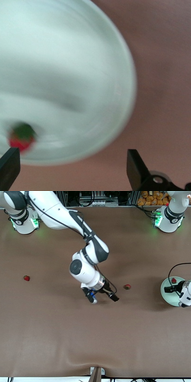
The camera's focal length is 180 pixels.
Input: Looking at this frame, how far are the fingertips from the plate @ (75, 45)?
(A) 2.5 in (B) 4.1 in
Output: B
